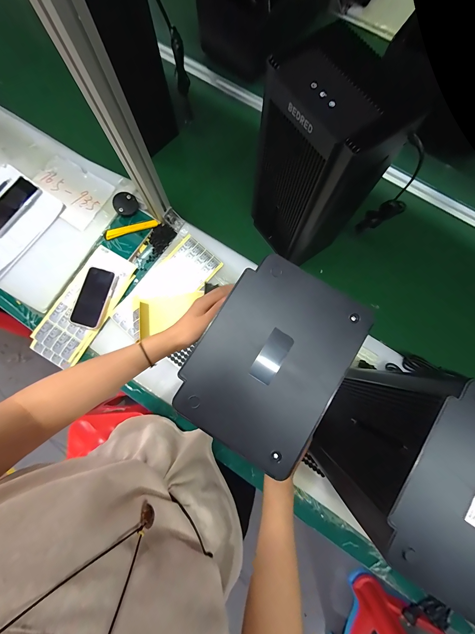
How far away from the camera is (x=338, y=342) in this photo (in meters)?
0.262

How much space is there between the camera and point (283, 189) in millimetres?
493

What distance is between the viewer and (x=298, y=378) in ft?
0.849

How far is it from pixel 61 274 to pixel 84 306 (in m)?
0.104

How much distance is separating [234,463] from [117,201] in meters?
0.700

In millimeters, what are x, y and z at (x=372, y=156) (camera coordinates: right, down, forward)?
(180, -213, 340)

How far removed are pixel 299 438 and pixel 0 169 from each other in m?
0.952

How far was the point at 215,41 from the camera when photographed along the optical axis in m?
0.753

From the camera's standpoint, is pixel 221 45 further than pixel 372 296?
Yes

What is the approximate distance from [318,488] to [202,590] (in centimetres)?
39.8

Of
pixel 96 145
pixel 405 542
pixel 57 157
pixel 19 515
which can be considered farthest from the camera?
pixel 96 145

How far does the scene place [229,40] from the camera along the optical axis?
75.6 centimetres

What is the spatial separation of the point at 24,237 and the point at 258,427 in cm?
76.3

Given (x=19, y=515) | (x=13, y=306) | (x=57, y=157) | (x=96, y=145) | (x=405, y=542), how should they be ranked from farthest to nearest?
(x=96, y=145) → (x=57, y=157) → (x=13, y=306) → (x=405, y=542) → (x=19, y=515)

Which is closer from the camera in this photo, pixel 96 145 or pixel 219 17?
pixel 219 17

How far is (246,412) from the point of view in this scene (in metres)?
0.255

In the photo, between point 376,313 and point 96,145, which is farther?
point 96,145

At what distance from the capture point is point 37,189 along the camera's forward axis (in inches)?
26.27

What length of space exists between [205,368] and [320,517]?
529 millimetres

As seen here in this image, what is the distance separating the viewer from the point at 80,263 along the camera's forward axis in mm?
637

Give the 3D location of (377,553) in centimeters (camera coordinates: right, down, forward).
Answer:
(29.7, 50.1, 54.1)

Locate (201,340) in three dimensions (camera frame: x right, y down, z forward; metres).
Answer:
(-0.037, 0.024, 0.262)

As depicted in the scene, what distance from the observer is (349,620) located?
103.5cm
